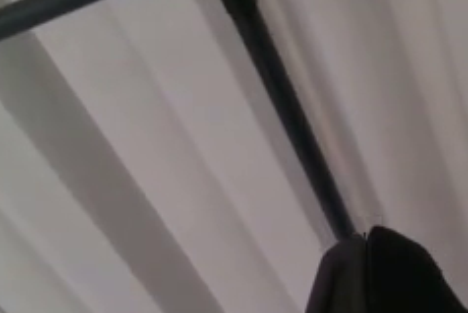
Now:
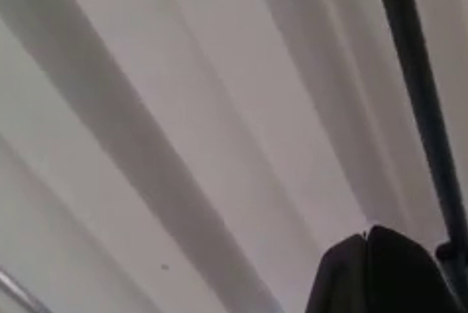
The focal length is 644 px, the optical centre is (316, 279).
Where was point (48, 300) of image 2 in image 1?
out of view
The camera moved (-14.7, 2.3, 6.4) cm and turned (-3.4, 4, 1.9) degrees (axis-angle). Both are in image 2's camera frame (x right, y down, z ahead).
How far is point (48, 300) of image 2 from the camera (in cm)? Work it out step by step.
In image 1: out of view, so can't triangulate
Estimated depth ≈ 131.1 cm
